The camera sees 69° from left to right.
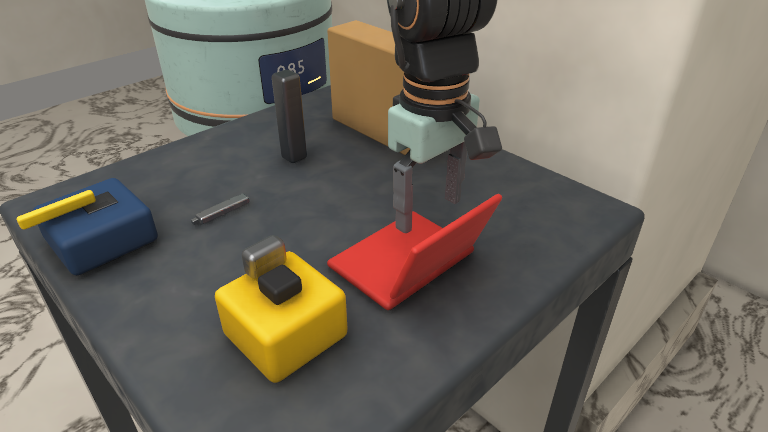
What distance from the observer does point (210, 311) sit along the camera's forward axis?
0.573 m

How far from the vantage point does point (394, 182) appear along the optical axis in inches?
22.61

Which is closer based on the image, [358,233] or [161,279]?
[161,279]

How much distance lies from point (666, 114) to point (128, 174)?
747 millimetres

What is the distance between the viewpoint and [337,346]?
0.535 metres

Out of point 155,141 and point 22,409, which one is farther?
point 155,141

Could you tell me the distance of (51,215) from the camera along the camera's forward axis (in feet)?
1.984

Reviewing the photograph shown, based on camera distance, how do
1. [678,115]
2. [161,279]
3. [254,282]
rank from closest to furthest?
[254,282] → [161,279] → [678,115]

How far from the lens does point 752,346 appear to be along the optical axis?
1.590m

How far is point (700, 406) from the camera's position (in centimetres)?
143.1

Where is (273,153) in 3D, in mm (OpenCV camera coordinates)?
(-164, -93, 834)

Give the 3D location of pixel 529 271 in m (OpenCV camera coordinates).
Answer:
(0.161, 0.061, 0.621)

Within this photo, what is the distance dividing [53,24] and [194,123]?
2712mm

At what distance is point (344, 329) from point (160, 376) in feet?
0.559

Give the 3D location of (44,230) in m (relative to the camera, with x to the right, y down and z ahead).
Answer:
(-0.374, 0.016, 0.618)

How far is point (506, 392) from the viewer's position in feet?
4.182

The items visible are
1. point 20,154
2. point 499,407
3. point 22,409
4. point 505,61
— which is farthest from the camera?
point 20,154

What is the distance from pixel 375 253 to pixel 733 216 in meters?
1.521

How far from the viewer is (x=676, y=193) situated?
0.986 m

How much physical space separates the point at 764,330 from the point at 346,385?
1624 mm

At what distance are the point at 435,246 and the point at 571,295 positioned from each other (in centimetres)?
20.9

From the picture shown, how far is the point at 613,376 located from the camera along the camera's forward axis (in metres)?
1.263

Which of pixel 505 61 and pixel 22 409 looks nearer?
pixel 505 61
